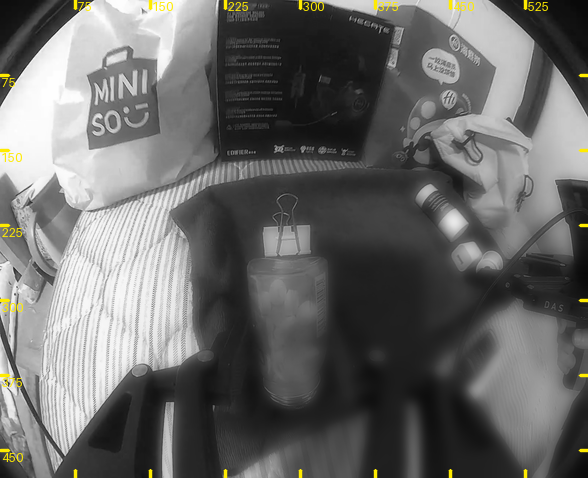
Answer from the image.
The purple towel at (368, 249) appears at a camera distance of 8.5 inches.
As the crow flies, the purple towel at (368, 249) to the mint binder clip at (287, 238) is 3.3 inches.
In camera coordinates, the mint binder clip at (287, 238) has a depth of 7.6 inches.
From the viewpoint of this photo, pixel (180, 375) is 2.5 inches away.
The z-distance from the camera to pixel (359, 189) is 9.8 inches.
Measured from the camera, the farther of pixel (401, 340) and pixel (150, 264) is pixel (150, 264).
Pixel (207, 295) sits 5.2 inches from the camera.
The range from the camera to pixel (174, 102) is 6.4 inches.
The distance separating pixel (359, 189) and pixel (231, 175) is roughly 6.3 inches.
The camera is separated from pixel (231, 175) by 10.7 inches.
